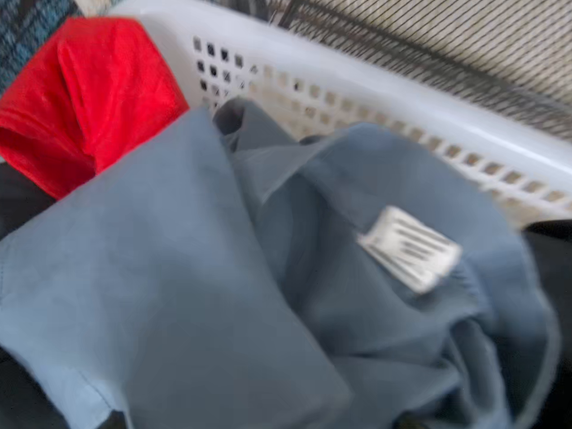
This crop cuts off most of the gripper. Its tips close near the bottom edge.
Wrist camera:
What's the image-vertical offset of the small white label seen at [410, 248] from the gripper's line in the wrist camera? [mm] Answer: up 47
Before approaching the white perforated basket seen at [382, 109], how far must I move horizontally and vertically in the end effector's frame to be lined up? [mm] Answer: right 67, up 80
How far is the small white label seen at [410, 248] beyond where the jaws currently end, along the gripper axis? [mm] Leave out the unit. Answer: 21
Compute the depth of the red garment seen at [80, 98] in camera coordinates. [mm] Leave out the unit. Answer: 178
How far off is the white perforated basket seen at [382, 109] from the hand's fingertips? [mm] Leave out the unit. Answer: 153
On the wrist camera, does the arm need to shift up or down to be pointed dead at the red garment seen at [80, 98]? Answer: up
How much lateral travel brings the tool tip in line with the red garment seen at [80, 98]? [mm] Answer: left 105
